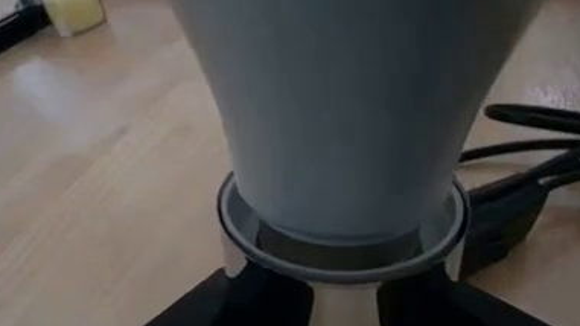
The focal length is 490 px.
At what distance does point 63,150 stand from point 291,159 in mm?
261

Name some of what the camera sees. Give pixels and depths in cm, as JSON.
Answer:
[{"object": "lightbulb", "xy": [344, 79], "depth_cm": 5.2}]

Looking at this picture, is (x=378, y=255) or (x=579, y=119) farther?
(x=579, y=119)

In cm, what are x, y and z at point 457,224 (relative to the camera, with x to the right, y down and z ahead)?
(2.7, 1.0, 7.8)

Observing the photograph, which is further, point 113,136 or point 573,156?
point 113,136

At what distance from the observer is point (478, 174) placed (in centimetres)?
21.8

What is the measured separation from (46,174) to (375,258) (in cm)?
24.4

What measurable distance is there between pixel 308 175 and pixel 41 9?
1.615 ft

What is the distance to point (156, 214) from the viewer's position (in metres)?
0.227

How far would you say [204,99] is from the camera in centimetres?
31.0

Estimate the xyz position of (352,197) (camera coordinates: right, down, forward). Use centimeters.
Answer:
(0.8, 0.5, 6.5)

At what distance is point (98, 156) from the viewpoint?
0.906ft

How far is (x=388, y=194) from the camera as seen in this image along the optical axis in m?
0.065

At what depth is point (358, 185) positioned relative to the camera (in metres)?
0.063

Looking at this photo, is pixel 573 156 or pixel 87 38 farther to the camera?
pixel 87 38

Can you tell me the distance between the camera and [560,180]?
19.0 cm

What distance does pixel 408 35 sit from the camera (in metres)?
0.049
